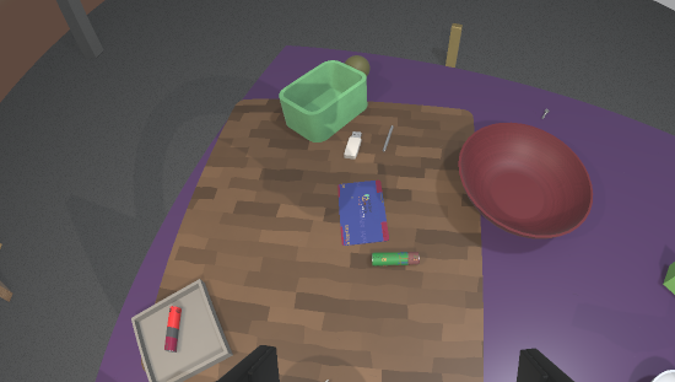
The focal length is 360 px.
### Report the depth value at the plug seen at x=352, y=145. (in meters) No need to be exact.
~0.48 m.

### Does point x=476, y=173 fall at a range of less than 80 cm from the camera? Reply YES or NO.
YES.

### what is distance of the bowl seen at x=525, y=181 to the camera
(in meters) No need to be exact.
~0.42 m.

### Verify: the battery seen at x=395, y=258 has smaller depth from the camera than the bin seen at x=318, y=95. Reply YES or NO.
YES.

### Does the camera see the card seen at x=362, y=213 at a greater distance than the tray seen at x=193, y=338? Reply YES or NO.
YES.

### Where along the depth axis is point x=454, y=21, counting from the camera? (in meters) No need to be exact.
~2.12 m.

